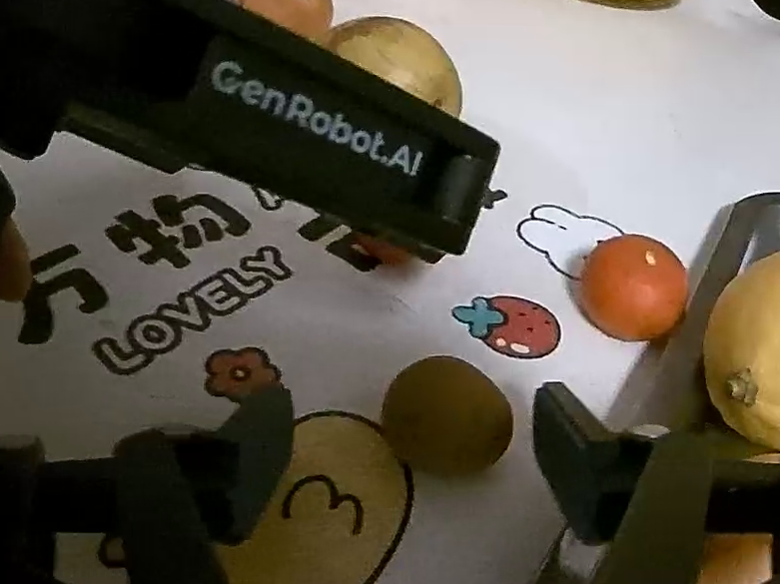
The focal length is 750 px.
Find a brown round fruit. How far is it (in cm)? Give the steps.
Location: (447, 414)
Edges: (398, 373), (492, 467)
Span in the image = √((492 − 398)² + (467 − 373)²) = 133 px
True span ≈ 3.0 cm
Distance from the camera = focal length × true span ÷ span in the image = 750 × 3.0 ÷ 133 = 16.9 cm
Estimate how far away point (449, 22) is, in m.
0.402
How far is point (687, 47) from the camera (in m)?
0.443
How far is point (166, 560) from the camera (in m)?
0.063
